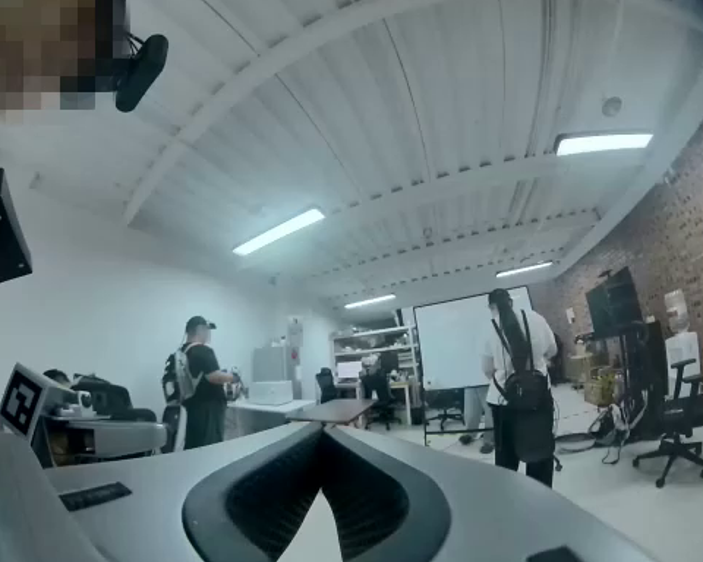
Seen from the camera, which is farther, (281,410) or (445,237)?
(445,237)

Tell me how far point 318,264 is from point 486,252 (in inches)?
161.86

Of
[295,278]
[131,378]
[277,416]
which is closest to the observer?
[131,378]

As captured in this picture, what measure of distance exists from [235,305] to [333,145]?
318.4 centimetres

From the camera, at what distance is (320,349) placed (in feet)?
19.57

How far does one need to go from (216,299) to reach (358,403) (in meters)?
2.92

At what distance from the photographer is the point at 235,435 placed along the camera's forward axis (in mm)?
2812

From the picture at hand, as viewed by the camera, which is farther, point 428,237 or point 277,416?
point 428,237

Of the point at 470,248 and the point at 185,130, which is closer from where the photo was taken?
the point at 185,130

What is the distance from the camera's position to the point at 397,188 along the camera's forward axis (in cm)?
300.5

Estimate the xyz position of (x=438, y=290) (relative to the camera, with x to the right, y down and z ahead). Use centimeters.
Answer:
(256.7, 24.9, 642.3)

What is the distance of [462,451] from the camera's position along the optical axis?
253.8 cm

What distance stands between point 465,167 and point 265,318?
443.8 cm

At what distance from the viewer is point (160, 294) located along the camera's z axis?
251.7 centimetres

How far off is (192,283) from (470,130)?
14.403ft

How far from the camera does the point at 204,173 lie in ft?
7.13

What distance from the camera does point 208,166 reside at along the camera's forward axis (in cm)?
210.8

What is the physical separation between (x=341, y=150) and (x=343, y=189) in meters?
0.63

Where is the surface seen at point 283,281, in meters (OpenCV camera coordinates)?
(-1.608, 0.001, 5.088)

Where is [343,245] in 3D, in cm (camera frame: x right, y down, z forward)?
(-15.0, -69.4, 427.1)

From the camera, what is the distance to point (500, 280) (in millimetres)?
5862

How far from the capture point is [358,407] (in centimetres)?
246.1

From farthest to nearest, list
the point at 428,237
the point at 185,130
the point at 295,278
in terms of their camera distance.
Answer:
1. the point at 295,278
2. the point at 428,237
3. the point at 185,130
